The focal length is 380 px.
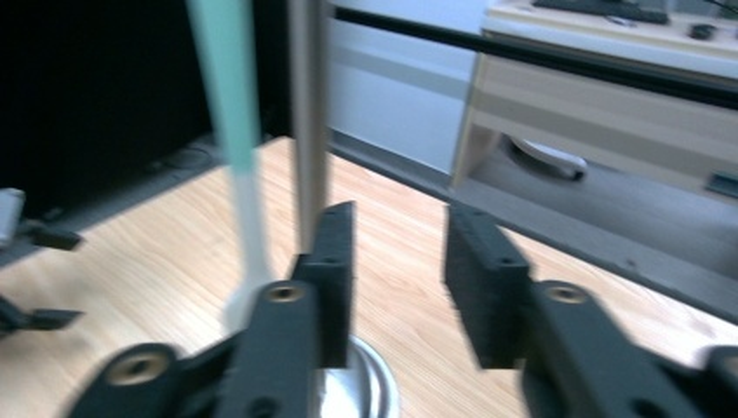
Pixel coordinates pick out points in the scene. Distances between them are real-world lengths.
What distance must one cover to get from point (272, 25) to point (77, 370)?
140.0 cm

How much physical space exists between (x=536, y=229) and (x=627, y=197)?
0.610 meters

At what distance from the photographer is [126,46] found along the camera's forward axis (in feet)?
4.411

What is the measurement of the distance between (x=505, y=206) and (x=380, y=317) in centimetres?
139.8

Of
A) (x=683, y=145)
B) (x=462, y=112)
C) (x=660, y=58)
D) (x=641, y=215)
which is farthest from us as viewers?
(x=641, y=215)

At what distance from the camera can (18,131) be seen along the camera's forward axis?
46.26 inches

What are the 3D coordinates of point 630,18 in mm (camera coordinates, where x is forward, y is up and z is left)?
(1272, 645, -890)

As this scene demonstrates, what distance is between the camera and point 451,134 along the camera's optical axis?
5.307 feet

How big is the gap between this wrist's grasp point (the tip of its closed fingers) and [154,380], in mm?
74

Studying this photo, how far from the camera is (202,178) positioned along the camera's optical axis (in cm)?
61.8

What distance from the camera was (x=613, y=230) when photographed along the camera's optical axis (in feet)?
5.224

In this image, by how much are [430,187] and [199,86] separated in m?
1.132

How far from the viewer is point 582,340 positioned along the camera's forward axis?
0.056 meters

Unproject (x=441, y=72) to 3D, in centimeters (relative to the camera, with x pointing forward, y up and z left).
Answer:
(149.8, 54.0, -28.9)

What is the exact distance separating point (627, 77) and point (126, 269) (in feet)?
3.632

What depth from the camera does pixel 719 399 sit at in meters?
0.054

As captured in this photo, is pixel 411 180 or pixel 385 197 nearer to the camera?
pixel 385 197

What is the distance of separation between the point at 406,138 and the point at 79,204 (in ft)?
4.431

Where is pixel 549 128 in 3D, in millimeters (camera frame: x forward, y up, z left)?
(1395, 298, -669)

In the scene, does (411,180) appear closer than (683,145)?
No

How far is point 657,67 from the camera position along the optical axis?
42.60 inches

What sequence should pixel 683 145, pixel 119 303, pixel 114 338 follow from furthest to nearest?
pixel 683 145 > pixel 119 303 > pixel 114 338

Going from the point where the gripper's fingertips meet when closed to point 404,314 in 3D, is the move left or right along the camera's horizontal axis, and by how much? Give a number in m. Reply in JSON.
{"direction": "right", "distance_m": 0.032}

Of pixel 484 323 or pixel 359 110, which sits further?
pixel 359 110

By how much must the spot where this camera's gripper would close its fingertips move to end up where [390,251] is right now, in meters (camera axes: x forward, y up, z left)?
(0.398, -0.051, -0.021)

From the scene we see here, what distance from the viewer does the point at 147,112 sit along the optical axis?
1.511m

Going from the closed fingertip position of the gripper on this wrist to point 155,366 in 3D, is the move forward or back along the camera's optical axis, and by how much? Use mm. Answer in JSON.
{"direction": "back", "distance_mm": 59}
